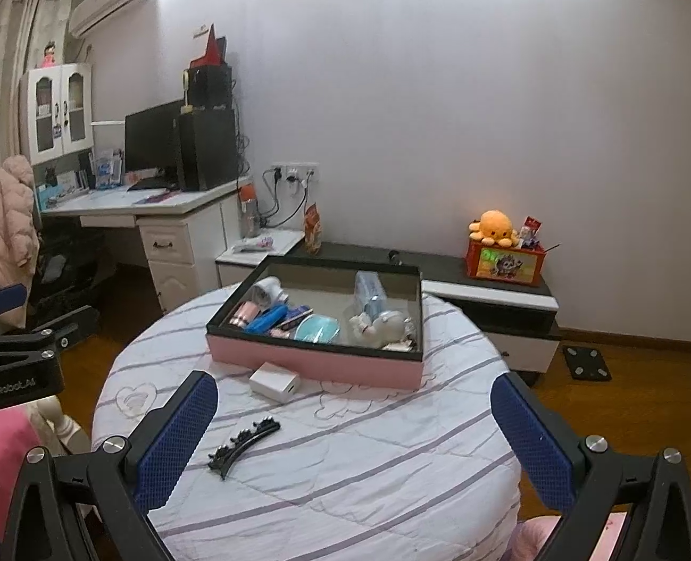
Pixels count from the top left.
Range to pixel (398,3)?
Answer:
Roughly 1.04 meters.
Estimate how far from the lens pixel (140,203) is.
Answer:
It's about 1.23 meters away.
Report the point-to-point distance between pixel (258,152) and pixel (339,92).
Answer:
I'd say 0.51 meters.
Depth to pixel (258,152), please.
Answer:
I'd estimate 1.53 meters.
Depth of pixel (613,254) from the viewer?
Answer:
About 1.26 meters.
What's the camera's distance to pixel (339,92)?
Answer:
About 1.30 meters from the camera.
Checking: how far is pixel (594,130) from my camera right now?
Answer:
The depth is 1.05 meters.
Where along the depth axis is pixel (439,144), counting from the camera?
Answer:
1.31 meters.
